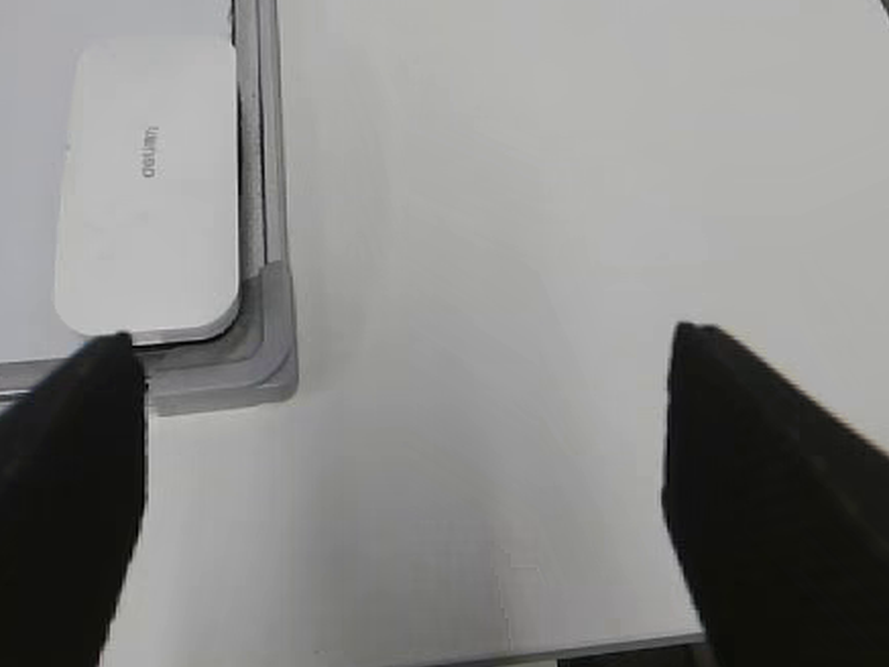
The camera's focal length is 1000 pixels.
**Answer false or true: in the wrist camera view, the gripper is to the right of the eraser at <147, 192>.**
True

**If the gripper's shell got scuffed by the eraser at <147, 192>, which side, left or right in the camera's view, would the scuff least likely be on?**
Right

